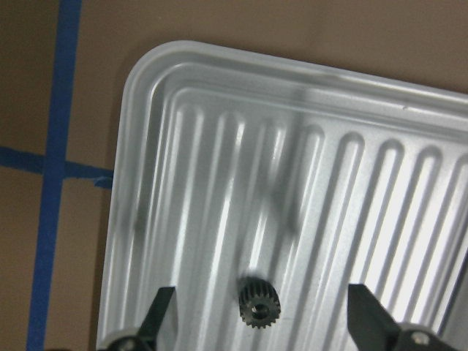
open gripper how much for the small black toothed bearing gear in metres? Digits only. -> 0.021
